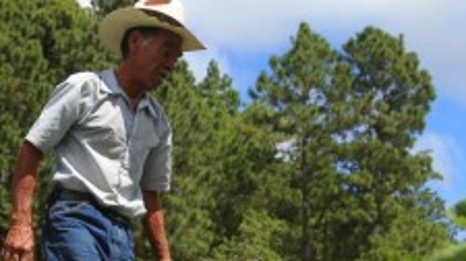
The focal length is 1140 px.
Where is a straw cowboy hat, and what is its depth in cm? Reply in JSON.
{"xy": [148, 19], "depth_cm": 450.3}
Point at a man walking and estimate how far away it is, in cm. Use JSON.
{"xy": [104, 210], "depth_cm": 430.3}
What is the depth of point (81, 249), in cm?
414.0
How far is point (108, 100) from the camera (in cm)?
434.3
